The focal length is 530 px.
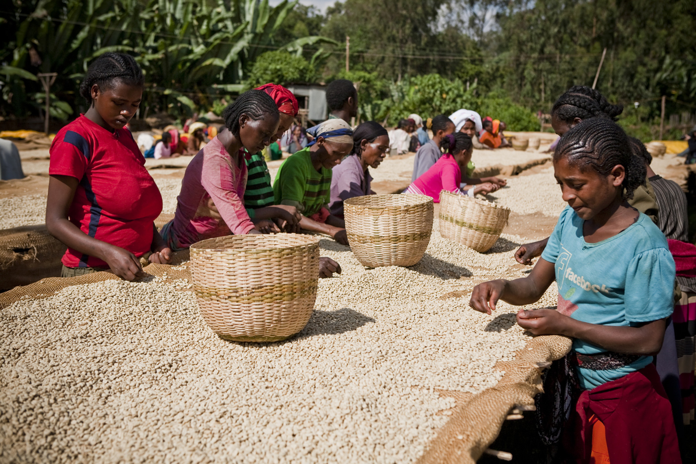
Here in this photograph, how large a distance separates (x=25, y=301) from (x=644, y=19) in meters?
40.5

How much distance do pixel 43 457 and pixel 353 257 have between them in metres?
2.41

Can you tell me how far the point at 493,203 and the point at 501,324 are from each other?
2.06 m

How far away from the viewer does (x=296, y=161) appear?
3693mm

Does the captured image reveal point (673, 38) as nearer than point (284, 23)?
Yes

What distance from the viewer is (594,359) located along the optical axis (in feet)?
6.40

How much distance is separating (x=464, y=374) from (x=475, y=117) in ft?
17.5

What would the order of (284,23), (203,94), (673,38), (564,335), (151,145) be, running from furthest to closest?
1. (284,23)
2. (673,38)
3. (203,94)
4. (151,145)
5. (564,335)

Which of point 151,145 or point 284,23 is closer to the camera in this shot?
point 151,145

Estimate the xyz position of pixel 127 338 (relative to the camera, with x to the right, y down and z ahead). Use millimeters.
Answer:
(-916, 444, 2203)

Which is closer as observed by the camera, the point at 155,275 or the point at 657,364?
the point at 657,364

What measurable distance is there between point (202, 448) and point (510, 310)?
5.48 feet

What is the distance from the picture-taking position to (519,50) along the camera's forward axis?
3662cm

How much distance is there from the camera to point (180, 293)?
8.74ft

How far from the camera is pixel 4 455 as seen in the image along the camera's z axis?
1.47 metres

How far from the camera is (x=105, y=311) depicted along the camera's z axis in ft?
7.72

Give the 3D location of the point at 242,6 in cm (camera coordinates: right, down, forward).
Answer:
(-443, -951, 2231)

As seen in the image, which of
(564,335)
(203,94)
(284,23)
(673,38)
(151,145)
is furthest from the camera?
(284,23)

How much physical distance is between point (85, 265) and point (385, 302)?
1.52 m

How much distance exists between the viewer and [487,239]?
4.25 m

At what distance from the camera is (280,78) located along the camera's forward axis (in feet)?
67.2

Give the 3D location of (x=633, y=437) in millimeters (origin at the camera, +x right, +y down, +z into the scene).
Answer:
(1025, 739, 1900)

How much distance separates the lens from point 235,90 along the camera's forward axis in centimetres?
2047
